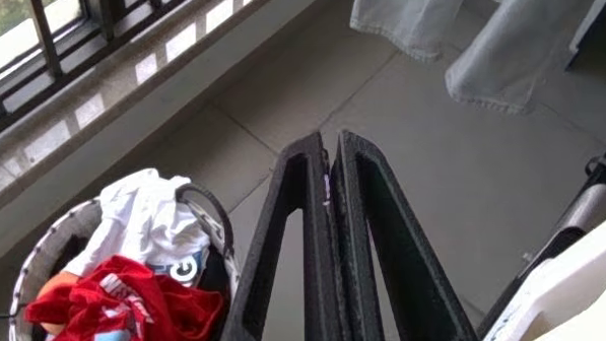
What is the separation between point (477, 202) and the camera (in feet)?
5.410

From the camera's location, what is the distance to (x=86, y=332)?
92.8 centimetres

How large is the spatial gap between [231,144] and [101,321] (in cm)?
73.1

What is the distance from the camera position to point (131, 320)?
92.6 centimetres

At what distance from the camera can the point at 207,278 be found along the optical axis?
3.576 feet

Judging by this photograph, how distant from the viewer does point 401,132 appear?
1.705 m

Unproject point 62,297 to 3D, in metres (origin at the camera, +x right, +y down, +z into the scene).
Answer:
(-0.360, 0.190, 0.961)

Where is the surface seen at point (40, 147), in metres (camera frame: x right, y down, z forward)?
(-0.499, -0.043, 1.222)

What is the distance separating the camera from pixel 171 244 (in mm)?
1087

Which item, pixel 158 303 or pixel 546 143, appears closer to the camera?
pixel 158 303

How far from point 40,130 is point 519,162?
1.172 m

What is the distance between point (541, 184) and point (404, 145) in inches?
14.42

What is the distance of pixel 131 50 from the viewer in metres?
1.347

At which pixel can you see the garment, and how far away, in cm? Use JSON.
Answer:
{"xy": [122, 340], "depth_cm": 91.3}

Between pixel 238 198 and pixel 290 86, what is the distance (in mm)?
351

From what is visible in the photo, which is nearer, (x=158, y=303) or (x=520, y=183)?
(x=158, y=303)

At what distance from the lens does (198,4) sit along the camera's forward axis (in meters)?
1.438

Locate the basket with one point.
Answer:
(26, 283)
